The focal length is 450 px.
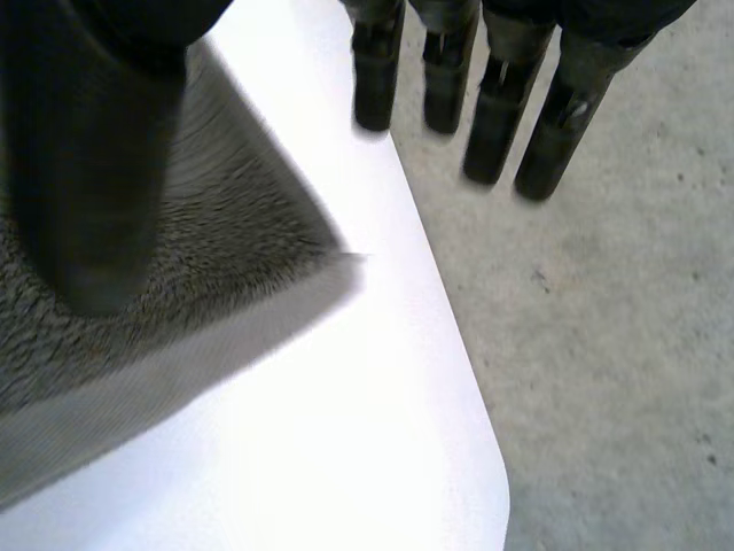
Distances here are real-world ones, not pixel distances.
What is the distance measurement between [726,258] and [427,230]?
29.9 cm

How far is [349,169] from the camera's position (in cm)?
40.0

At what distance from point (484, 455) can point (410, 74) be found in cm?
43.8

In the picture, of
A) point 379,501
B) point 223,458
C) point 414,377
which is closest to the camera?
point 223,458

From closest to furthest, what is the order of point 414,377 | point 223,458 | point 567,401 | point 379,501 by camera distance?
1. point 223,458
2. point 379,501
3. point 414,377
4. point 567,401

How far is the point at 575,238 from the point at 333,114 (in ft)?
0.939

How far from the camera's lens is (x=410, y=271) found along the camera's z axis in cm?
45.8

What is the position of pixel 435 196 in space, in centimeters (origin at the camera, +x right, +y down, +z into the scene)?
(8.6, -8.9, 53.8)

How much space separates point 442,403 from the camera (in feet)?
1.362

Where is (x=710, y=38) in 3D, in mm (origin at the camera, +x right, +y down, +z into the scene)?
(320, -215, 413)

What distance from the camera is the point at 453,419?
0.428 meters

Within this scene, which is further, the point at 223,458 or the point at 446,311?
the point at 446,311

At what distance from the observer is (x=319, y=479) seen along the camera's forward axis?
0.224 meters

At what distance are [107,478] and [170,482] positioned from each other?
0.073 feet

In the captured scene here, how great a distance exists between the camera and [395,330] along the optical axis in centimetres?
37.1

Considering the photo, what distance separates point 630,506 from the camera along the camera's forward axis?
49.8 centimetres

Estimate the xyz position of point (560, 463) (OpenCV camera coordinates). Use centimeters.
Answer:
(23.0, 22.3, 52.2)

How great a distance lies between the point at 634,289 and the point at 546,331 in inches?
3.90

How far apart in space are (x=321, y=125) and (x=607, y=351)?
0.381 m

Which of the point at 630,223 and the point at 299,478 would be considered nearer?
the point at 299,478

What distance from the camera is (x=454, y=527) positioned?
359mm

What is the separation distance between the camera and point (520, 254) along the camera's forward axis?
508mm

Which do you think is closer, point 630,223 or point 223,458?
point 223,458
